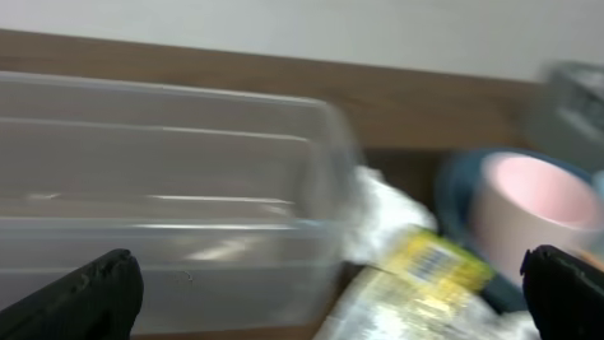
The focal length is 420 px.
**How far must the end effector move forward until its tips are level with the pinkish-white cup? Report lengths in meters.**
Approx. 0.141 m.

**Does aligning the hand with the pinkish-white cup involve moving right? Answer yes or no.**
Yes.

